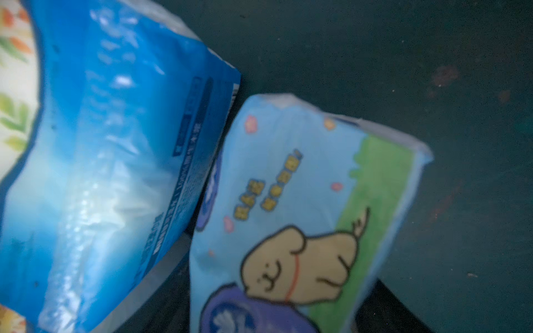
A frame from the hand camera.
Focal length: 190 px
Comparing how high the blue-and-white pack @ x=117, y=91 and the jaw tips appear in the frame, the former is higher.
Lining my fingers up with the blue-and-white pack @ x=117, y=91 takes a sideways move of 47 millimeters left.
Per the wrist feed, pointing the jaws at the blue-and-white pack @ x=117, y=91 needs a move up.
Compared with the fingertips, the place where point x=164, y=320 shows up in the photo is lower.
